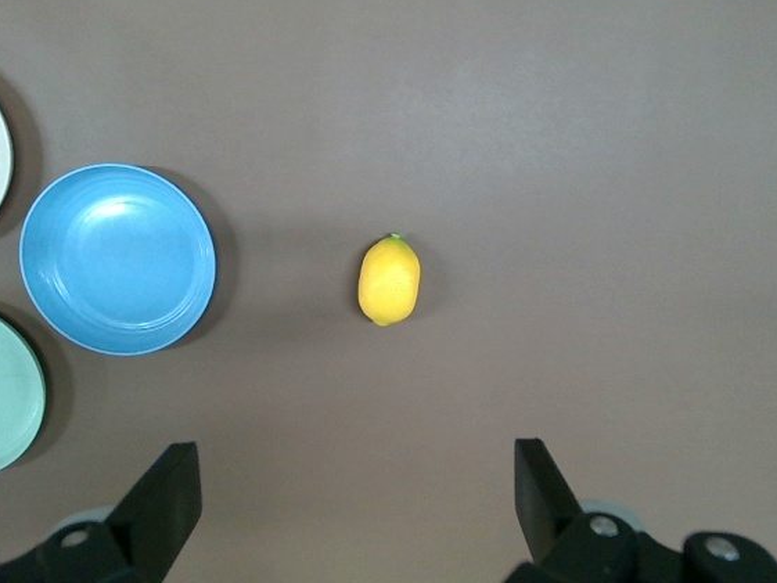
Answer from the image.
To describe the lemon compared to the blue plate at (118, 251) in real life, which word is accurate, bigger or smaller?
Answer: smaller
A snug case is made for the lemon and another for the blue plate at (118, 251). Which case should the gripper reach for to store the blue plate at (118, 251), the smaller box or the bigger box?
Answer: the bigger box
